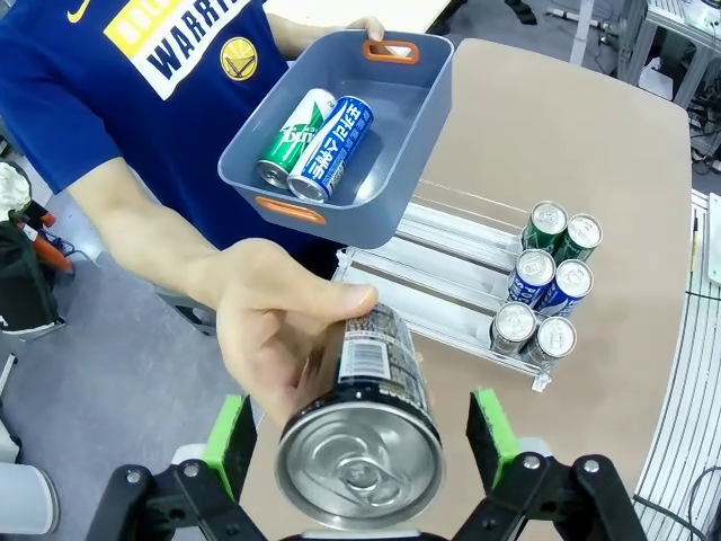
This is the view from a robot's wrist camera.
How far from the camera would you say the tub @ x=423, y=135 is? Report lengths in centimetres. 40.5
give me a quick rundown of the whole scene A person in a blue Warriors shirt holds a dark can out between two gripper fingers with green tips, and holds a blue-grey container with a green can and a blue can in the other hand. On the tan table there's a rack with green, blue and dark cans standing in pairs at its end. The background is a cluttered workspace with a grey floor.
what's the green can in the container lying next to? a blue and white can
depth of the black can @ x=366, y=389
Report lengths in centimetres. 11.8
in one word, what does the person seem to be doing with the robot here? handover
